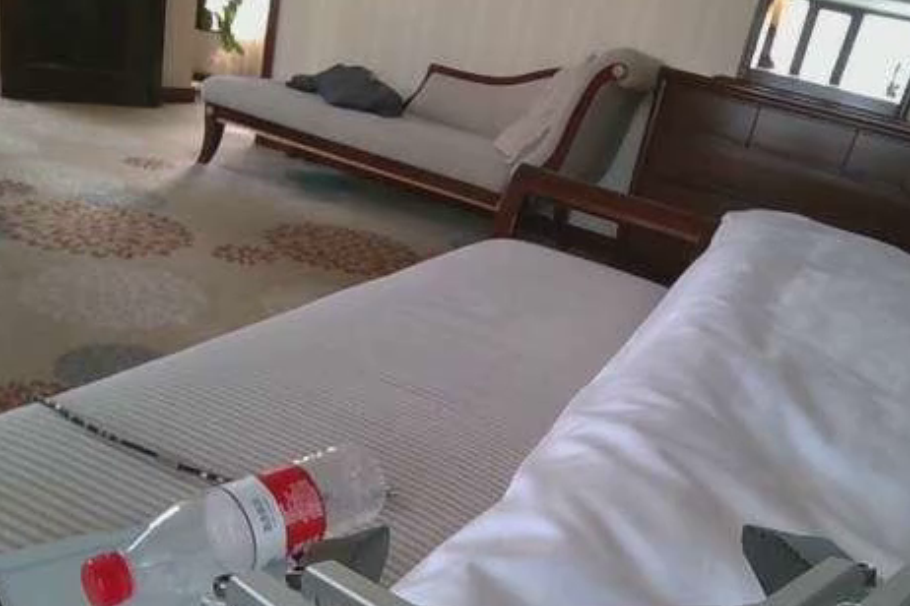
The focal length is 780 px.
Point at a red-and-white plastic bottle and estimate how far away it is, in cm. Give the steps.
Pixel: (249, 522)
Edge pixels: (83, 591), (380, 469)
Apparent size = sqrt((380 - 83)^2 + (591 - 469)^2) = 321 px
Real size ≈ 22.1 cm
Distance from the camera = focal length * real size / apparent size = 780 * 22.1 / 321 = 53.7 cm
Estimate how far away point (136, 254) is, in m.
2.264
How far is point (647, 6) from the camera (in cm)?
331.9
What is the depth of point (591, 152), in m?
3.047
